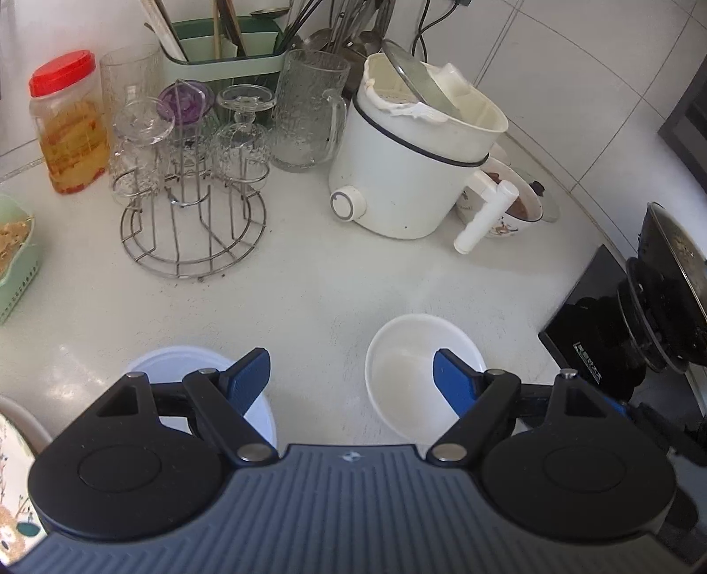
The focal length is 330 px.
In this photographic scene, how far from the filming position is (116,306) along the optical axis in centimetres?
25.5

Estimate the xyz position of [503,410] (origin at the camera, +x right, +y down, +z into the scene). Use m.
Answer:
(0.039, 0.035, 0.075)

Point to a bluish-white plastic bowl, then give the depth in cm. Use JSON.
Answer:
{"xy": [177, 367], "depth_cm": 20.8}

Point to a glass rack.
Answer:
(190, 186)

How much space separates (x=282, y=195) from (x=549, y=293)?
0.415 meters

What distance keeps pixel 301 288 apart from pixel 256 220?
0.327 feet

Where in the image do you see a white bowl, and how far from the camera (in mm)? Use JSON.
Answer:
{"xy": [411, 371], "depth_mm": 312}

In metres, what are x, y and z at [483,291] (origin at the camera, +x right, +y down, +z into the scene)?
(0.169, 0.018, 0.405)

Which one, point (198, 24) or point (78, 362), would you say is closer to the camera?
point (78, 362)

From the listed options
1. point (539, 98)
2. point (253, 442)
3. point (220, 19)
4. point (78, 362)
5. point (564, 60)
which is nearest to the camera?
point (253, 442)

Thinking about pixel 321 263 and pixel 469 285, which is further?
pixel 469 285

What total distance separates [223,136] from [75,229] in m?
0.208

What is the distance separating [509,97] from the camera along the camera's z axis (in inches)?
29.57

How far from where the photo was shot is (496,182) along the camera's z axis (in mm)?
486

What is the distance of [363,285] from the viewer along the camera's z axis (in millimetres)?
355

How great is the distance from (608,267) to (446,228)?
1.428 ft

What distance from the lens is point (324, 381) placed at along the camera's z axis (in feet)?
0.930

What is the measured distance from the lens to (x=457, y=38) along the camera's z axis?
0.608 m

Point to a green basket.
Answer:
(17,262)

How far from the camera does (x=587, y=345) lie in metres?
0.393

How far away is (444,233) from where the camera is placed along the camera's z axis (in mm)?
443
